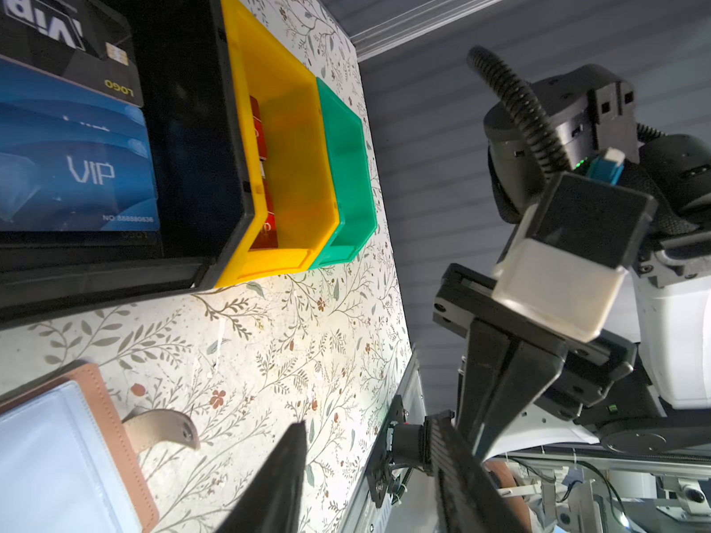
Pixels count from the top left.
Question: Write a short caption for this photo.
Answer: Robot gripper over a floral-patterned table

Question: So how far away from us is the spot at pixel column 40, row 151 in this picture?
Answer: Maybe 5.9 inches.

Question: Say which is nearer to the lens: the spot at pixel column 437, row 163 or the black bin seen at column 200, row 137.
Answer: Should be the black bin seen at column 200, row 137.

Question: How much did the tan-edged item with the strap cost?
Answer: Can't tell from the photo

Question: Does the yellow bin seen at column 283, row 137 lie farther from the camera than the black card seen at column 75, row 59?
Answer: yep

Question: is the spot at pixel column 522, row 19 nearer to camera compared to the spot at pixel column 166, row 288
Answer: nope

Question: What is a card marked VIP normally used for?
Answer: Showing membership or getting special perks

